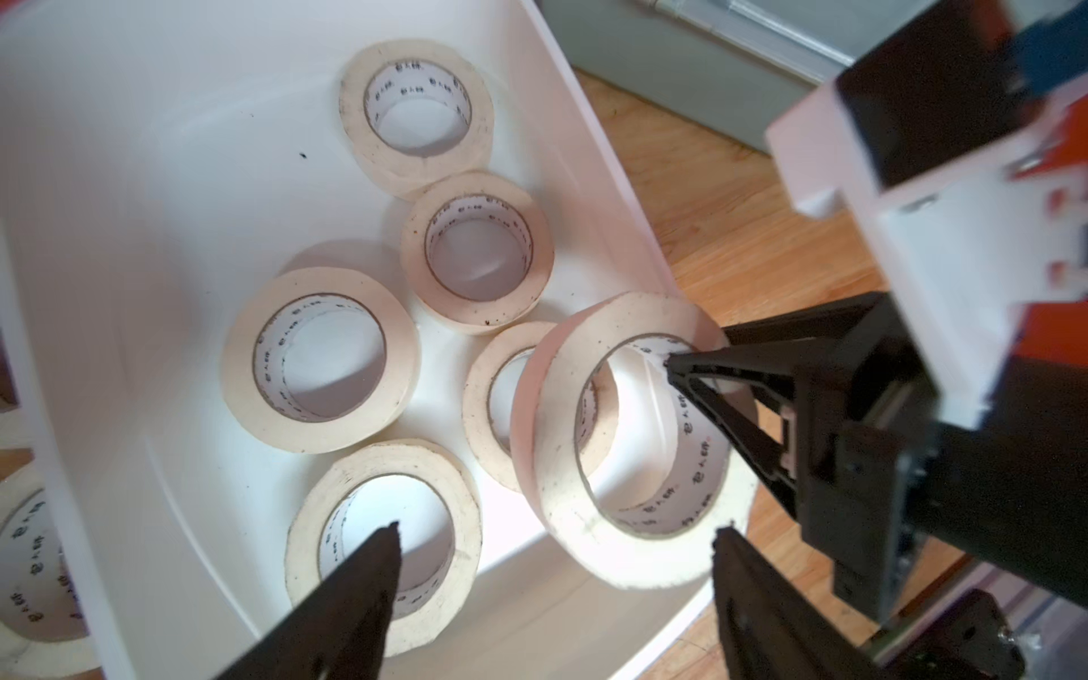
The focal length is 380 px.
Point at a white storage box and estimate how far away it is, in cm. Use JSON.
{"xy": [168, 107], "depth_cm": 27.7}
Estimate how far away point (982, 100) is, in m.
0.073
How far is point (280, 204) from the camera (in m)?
0.295
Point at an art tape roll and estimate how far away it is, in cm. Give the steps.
Position in the image: (315, 291)
Edge pixels: (320, 267), (320, 452)
Size in the image = 452 - 267 = 185 px
Actual size ≈ 11.4 cm
Distance from the camera = focal length * actual size / size in the image = 380 * 11.4 / 185 = 23.4 cm
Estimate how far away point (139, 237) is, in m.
0.260
